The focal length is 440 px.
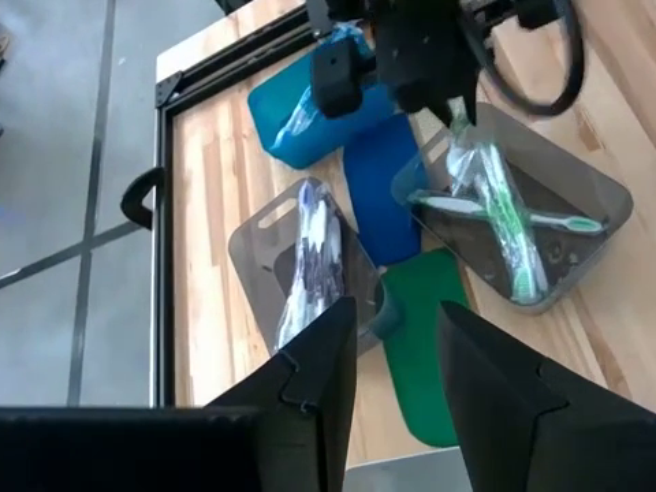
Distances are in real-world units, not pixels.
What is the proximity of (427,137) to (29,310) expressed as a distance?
7.705ft

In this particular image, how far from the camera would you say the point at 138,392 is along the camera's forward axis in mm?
1741

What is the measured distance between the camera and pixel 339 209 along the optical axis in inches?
21.04

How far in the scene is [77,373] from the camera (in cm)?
193.3

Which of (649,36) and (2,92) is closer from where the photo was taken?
(649,36)

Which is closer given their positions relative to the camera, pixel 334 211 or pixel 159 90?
pixel 334 211

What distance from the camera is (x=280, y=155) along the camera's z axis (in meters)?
0.598

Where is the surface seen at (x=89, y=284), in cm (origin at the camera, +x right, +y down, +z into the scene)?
(-109.3, 18.0, 210.0)

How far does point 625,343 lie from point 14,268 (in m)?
2.810

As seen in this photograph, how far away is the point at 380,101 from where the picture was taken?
566 millimetres

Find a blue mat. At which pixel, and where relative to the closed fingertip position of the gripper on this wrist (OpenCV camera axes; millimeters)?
[375, 205], offset (42, -71, 446)

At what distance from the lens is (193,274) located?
2.158 ft

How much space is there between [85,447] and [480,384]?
62 millimetres

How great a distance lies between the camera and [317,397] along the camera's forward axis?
0.062 metres

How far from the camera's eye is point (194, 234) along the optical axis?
2.249ft

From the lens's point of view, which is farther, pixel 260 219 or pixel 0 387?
pixel 0 387

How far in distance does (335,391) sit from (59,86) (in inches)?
138.24

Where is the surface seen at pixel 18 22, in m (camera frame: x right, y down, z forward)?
(-2.420, -1.753, 3.623)
